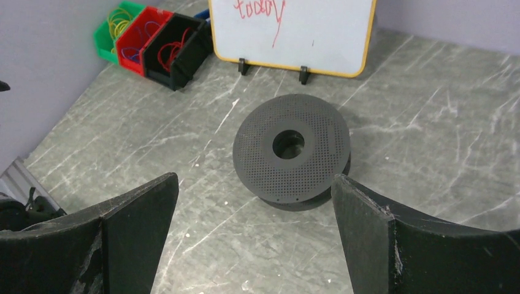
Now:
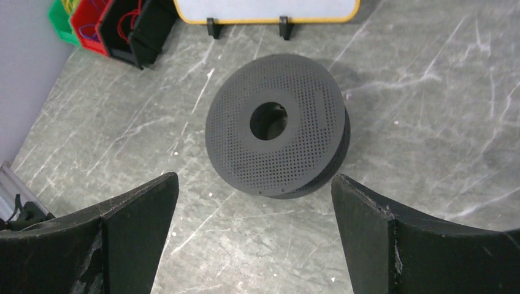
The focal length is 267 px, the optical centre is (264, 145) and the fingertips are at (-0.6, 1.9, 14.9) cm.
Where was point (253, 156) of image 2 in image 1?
[274, 170]
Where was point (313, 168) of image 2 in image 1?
[323, 183]
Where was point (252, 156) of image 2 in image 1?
[273, 170]
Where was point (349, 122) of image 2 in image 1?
[350, 154]
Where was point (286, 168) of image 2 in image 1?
[300, 182]
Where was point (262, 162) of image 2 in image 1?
[281, 176]
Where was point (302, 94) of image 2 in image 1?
[318, 126]
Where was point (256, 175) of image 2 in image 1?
[275, 186]
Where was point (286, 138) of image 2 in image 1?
[302, 158]
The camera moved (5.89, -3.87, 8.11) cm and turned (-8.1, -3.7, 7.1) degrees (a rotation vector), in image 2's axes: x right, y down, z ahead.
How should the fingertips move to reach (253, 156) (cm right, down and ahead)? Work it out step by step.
In image 1: (274, 170)
Lens distortion: small
Corrected for the turn = (274, 170) rotated by (8.1, 3.7, -7.1) degrees = (292, 130)
Parallax in x = 292 - 253 = 39 px
Pixels from centre = 292 - 264 = 28 px
Depth = (focal length * move right - pixels from centre * move ahead) / parallax = (267 * 5.89 - 28 * 8.11) / 39 = (1572.63 - 227.08) / 39 = 1345.55 / 39 = 34.5 cm
Right of the camera = (x - centre x) * depth / focal length = (253 - 264) * 34.5 / 267 = -1.4 cm
Down from the camera = (y - centre y) * depth / focal length = (156 - 145) * 34.5 / 267 = 1.4 cm
Offset = (right, down, depth) - fingertips = (-1.4, 1.4, 34.5) - (-0.6, 1.9, 14.9) = (-0.8, -0.5, 19.6) cm
Between the fingers? no
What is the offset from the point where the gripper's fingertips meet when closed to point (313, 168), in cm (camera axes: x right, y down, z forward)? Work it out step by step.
In image 1: (323, 183)
Lens distortion: small
Corrected for the turn = (323, 183) rotated by (8.1, 3.7, -7.1) degrees = (343, 137)
Parallax in y = 137 - 168 = -31 px
Pixels from centre = 137 - 145 = -8 px
Depth = (focal length * move down - pixels from centre * move ahead) / parallax = (267 * (-3.87) - (-8) * 8.11) / (-31) = (-1033.29 - (-64.88)) / (-31) = -968.41 / (-31) = 31.2 cm
Right of the camera = (x - centre x) * depth / focal length = (313 - 264) * 31.2 / 267 = 5.7 cm
Down from the camera = (y - centre y) * depth / focal length = (168 - 145) * 31.2 / 267 = 2.7 cm
Offset = (right, down, depth) - fingertips = (5.7, 2.7, 31.2) - (-0.6, 1.9, 14.9) = (6.3, 0.8, 16.3) cm
Between the fingers? no
